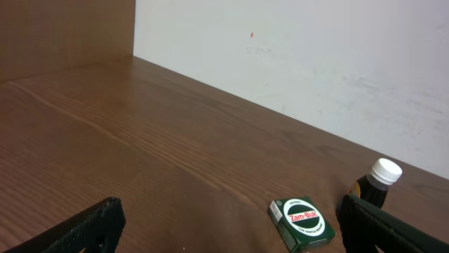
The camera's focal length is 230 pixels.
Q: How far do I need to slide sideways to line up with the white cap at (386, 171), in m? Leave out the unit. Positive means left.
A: -0.20
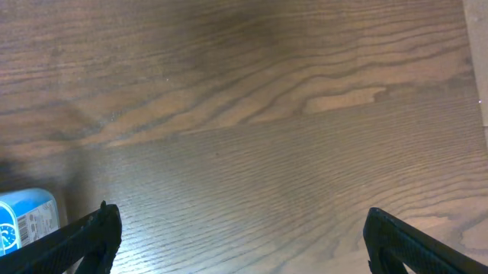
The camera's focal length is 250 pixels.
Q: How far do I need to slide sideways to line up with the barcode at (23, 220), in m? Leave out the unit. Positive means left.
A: +0.17
